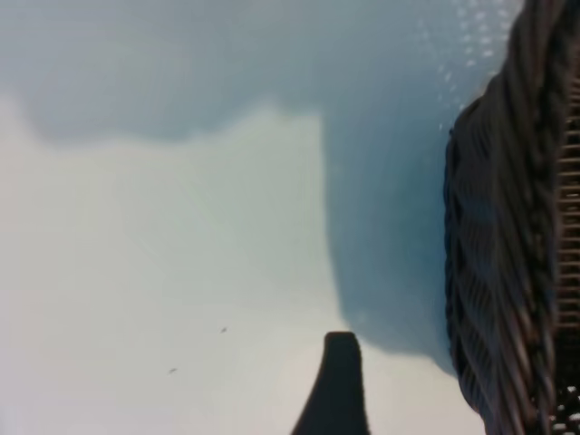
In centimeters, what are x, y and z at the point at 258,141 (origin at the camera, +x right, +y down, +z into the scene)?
(-1.1, -1.9, 13.9)

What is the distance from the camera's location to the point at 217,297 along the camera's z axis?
5.54 inches

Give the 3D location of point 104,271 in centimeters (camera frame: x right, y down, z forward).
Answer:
(-5.4, 1.9, 13.3)

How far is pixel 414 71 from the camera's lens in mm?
149

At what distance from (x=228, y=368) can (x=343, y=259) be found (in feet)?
0.160

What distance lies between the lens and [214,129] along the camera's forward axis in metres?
0.136

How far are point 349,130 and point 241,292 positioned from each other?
0.195 ft

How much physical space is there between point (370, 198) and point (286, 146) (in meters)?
0.031

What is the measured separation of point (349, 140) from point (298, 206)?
0.084 ft

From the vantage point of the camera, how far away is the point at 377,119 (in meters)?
0.146

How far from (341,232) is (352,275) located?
0.049 feet

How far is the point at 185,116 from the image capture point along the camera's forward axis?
0.442ft

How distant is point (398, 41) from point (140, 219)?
0.095 m

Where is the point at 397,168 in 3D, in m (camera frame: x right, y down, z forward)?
(0.032, -0.012, 0.149)

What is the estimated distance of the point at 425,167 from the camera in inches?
5.98

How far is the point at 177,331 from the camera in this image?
140 mm

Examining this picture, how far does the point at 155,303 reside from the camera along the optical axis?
0.137 m

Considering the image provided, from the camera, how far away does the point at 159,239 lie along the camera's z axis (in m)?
0.135
